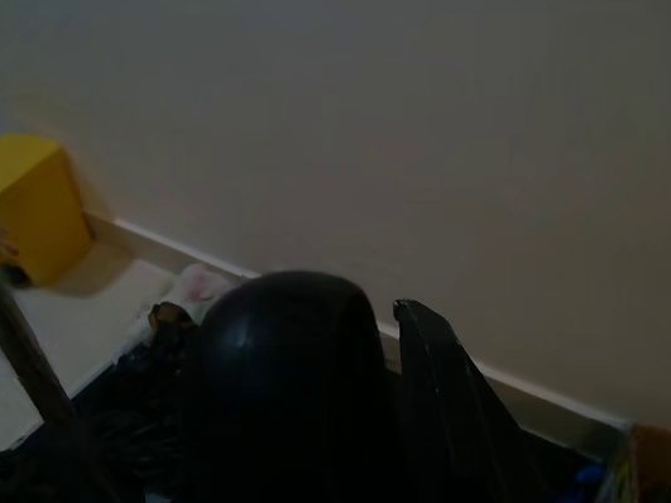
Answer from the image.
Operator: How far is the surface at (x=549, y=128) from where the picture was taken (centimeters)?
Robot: 43.0
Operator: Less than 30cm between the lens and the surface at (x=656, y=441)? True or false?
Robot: False.
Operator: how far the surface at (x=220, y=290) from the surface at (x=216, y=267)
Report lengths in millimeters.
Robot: 41
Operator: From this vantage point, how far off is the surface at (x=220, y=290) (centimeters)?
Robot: 85.3
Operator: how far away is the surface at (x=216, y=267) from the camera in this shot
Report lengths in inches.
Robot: 34.1
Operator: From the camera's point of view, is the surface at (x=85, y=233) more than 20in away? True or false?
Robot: True.
